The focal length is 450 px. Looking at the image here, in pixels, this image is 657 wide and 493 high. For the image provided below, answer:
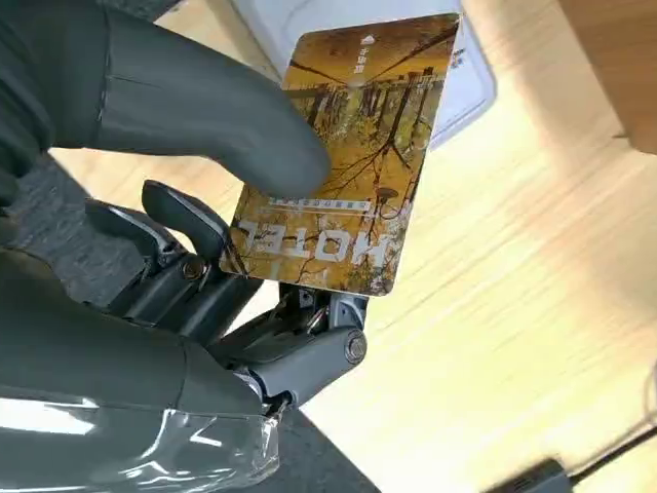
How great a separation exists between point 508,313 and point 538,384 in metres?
0.069

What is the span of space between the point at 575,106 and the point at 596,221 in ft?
0.247

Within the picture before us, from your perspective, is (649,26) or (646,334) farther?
(646,334)

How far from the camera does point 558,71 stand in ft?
0.788

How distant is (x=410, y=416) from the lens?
30.3 cm

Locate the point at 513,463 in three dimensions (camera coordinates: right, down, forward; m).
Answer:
(0.142, 0.167, 0.339)

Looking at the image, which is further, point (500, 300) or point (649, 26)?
point (500, 300)

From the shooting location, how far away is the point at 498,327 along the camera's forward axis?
11.48 inches

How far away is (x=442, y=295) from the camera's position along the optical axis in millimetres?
275

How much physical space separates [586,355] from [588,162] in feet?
0.464

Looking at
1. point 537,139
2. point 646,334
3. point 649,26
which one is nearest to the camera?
point 649,26

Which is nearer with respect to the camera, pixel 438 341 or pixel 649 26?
pixel 649 26

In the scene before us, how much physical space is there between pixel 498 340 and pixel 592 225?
9.4cm

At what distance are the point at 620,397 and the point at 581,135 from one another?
0.694 feet

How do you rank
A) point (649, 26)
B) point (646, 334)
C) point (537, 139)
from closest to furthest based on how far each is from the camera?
point (649, 26)
point (537, 139)
point (646, 334)

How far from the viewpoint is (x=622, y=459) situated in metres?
0.360

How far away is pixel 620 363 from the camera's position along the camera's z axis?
1.063ft

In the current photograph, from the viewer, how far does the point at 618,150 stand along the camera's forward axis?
0.263m

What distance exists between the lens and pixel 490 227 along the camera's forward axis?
0.265m

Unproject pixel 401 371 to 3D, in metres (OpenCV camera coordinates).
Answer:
(0.048, 0.081, 0.288)

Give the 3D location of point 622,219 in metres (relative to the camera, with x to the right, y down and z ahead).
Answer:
(0.186, -0.017, 0.281)

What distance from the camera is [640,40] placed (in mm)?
203

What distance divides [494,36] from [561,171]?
0.088 meters
